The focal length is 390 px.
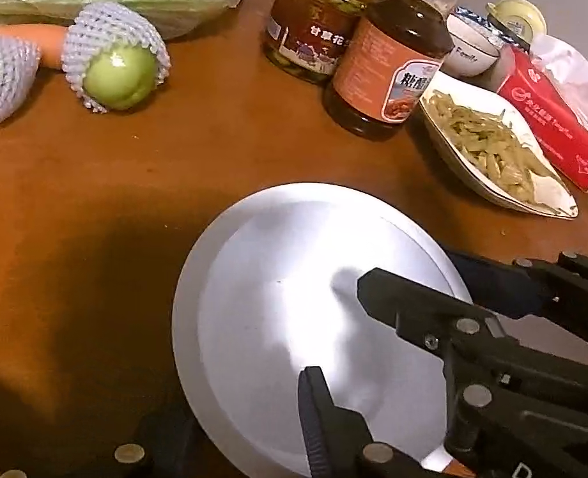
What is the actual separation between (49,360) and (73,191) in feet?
0.286

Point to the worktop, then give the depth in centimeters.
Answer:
(68,215), 16.5 centimeters

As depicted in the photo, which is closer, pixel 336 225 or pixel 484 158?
pixel 336 225

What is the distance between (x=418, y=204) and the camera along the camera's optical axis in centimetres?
25.2

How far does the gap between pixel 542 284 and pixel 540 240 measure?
0.203 metres

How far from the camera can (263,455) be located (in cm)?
8.9

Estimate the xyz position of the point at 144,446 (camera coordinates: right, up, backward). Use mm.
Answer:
(-33, -47, -75)

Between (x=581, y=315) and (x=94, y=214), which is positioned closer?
(x=581, y=315)

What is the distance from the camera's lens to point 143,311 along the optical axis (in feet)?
0.500

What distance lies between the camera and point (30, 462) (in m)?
0.102

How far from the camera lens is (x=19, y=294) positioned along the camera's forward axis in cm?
13.6

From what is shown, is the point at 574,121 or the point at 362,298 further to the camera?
the point at 574,121

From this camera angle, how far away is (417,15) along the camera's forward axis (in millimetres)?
206

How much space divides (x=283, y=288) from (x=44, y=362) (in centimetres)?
9.9

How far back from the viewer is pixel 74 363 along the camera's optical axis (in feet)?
0.426

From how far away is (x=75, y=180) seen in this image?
0.580ft

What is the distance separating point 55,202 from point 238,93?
0.146m

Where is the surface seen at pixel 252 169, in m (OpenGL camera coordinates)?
(-0.023, 0.039, -0.219)
